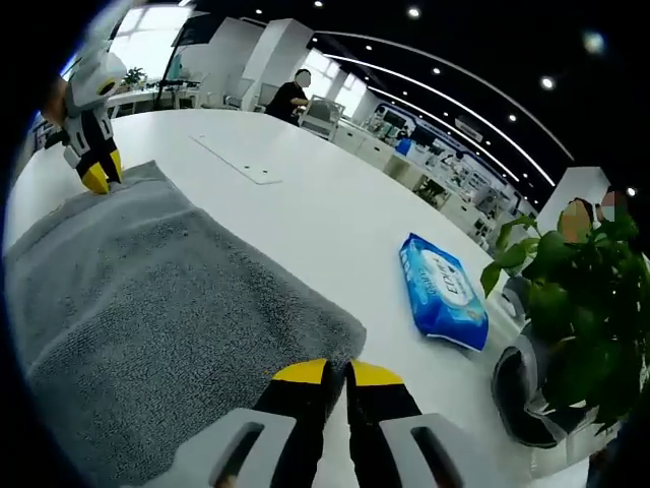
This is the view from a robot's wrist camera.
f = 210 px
Prompt: Please determine whether the point at (363, 154) is closer to the camera than the point at (338, 226). Reply YES or NO.
Response: NO

Prompt: How much further from the lens than the point at (250, 200) is the point at (495, 209)? (in m)
Response: 2.09 metres

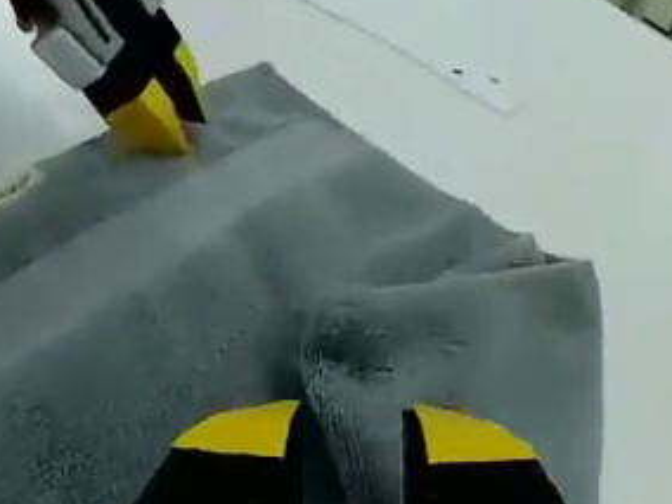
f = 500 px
Prompt: Please determine whether the point at (256, 334) is closer to the camera than the point at (112, 152). Reply YES or NO.
Response: YES

Prompt: How much further from the lens than the point at (299, 216) is the point at (630, 195)? (in m)
Response: 0.08 metres

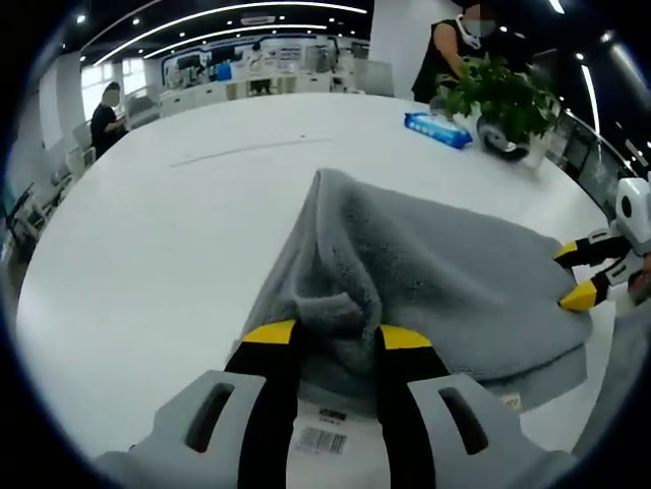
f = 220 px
Prompt: Please determine whether the point at (250, 111) is closer to the camera than the point at (403, 299). Reply YES or NO.
Response: NO

Prompt: How much further from the lens than the point at (451, 290) is the point at (234, 208)? (in m)
Response: 0.08 metres

